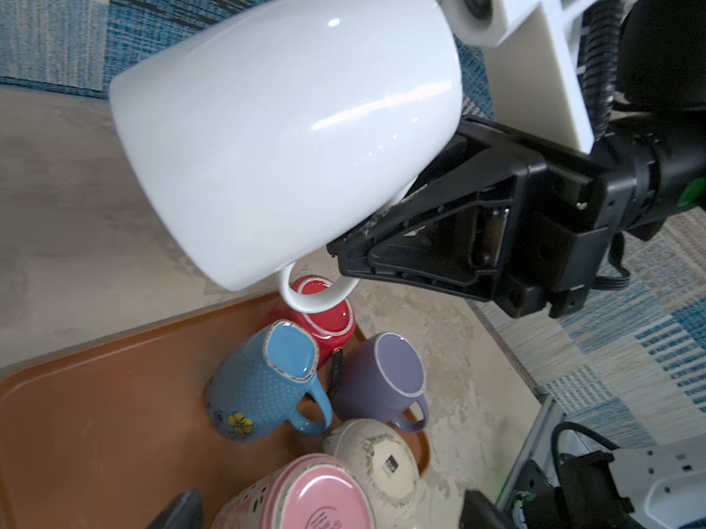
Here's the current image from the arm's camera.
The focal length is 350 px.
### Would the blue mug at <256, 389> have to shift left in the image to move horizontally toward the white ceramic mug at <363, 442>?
no

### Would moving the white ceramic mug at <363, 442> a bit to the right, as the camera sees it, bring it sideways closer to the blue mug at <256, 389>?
no

